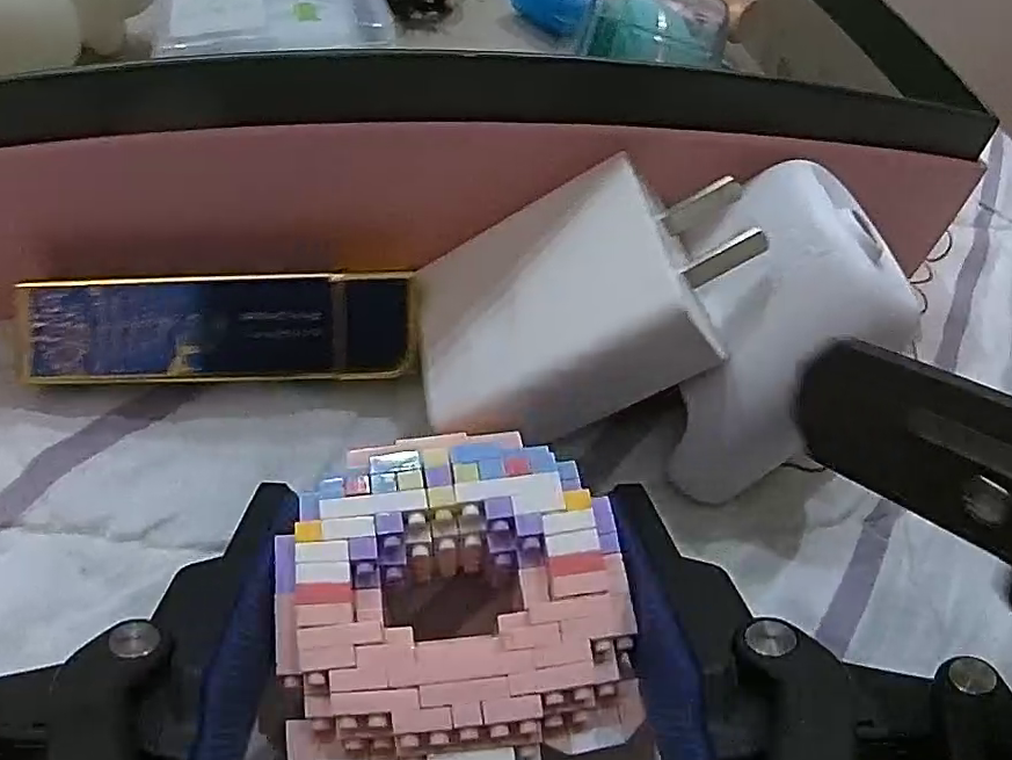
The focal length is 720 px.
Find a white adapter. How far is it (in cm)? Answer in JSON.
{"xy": [561, 315], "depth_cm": 11.6}
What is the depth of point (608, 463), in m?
0.132
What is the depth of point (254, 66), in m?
0.107
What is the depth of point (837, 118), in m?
0.128
